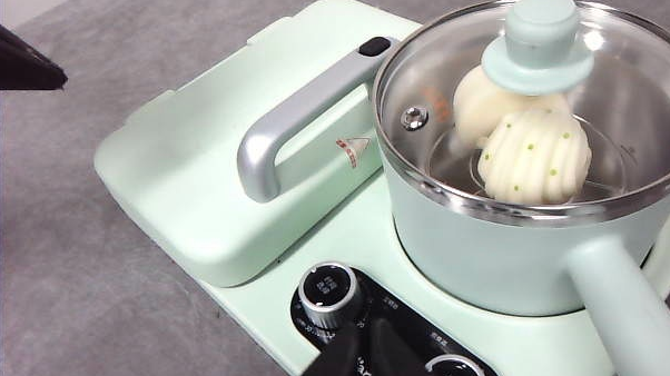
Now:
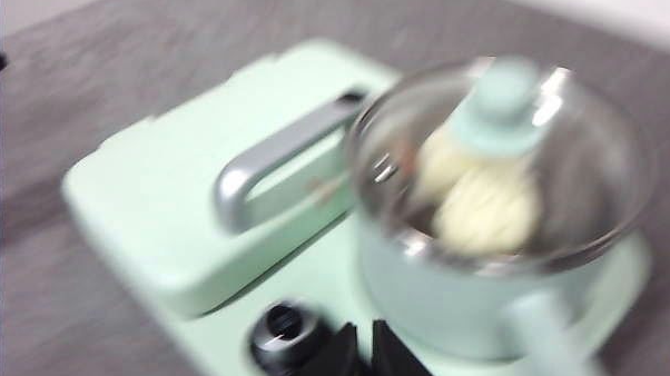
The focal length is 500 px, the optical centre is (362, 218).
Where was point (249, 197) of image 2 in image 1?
[277, 161]
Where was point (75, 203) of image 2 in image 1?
[106, 181]
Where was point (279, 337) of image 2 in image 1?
[322, 302]
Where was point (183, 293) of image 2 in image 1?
[222, 263]
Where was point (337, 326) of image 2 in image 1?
[380, 287]
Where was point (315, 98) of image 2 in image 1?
[339, 52]
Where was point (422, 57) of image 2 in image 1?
[448, 0]
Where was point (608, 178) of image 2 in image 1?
[668, 107]
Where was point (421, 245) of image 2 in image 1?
[464, 196]
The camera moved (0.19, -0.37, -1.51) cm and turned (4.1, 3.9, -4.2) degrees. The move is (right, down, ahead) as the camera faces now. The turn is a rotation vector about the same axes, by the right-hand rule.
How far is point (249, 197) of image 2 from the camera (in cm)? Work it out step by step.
In image 1: (277, 161)
Lens distortion: small
Corrected for the turn = (277, 161) rotated by (-4.1, -3.9, 4.2) degrees = (245, 189)
Parallax in y = 189 − 197 = -8 px, too small to triangulate
Depth ≈ 31.2 cm
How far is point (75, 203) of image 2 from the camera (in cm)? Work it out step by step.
In image 1: (106, 181)
Lens distortion: small
Corrected for the turn = (106, 181) rotated by (-4.1, -3.9, 4.2) degrees = (65, 196)
Parallax in x = 65 − 75 = -10 px
Pixels from centre = 65 − 362 = -297 px
Depth = (focal length × move right − pixels from centre × move ahead) / parallax = (500 × 0.19 − (-297) × (-1.51)) / (-10) = (95 − 448.47) / (-10) = -353.47 / (-10) = 35.3 cm
